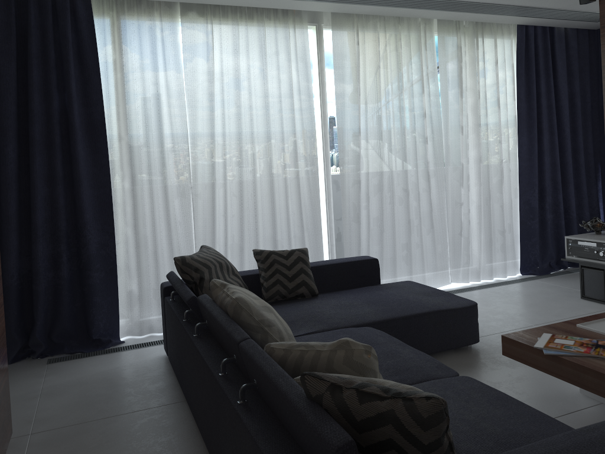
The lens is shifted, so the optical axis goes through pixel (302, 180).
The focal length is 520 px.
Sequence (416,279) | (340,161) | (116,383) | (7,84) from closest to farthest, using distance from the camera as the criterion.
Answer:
(116,383), (7,84), (340,161), (416,279)

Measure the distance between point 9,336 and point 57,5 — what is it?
2.33m

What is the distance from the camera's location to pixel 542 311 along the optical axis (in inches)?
161

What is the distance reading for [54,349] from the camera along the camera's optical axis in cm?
373

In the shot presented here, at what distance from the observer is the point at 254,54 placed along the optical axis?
4.39m

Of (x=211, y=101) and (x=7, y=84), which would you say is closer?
(x=7, y=84)

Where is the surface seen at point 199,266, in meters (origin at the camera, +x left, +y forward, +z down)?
(0.61, 3.10, 0.51)

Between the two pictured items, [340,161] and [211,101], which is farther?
[340,161]

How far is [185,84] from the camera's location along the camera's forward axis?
4.14 m

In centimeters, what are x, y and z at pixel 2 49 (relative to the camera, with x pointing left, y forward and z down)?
(205, 357, -89)

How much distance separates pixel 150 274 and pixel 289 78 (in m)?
1.95

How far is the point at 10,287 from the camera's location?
357 cm

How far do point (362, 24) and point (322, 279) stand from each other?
7.57ft

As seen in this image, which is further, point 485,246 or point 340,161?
point 485,246

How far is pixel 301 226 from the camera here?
14.6ft

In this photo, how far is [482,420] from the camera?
1783 mm

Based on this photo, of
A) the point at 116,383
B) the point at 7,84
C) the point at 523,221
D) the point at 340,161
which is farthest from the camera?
the point at 523,221

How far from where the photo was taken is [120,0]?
395cm

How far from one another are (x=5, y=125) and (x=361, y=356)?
3060 millimetres

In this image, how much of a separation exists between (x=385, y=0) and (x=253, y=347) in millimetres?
3294

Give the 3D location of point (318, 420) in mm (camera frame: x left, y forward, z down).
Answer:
(-38, 1270, 583)

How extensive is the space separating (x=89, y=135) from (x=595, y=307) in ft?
13.4

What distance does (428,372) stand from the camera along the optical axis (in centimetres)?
228
